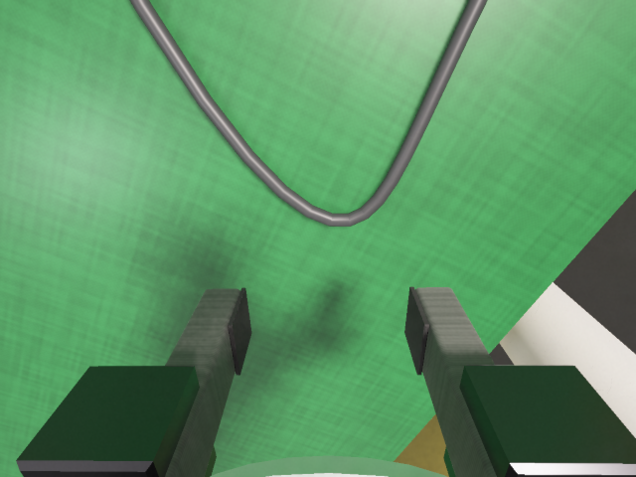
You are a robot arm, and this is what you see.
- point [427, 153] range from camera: 15.9 centimeters.
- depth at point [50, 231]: 17.7 centimeters.
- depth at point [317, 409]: 22.8 centimeters.
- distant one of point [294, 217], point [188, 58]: Point [294, 217].
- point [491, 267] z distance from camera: 18.3 centimeters.
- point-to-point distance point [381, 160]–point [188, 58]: 9.3 centimeters.
